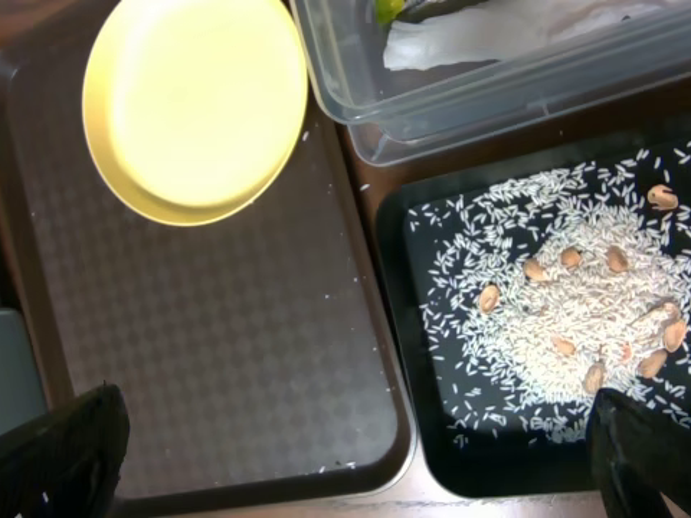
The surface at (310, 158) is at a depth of 0.326 metres.
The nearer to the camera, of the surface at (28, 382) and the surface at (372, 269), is the surface at (372, 269).
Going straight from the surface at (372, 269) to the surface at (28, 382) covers 0.321 metres.
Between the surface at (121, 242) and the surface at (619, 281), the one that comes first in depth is the surface at (619, 281).
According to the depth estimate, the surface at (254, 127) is 0.335 metres from the camera.
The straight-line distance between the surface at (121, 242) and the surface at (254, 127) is 0.146 metres.
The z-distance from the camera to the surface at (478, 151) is 0.294 metres.
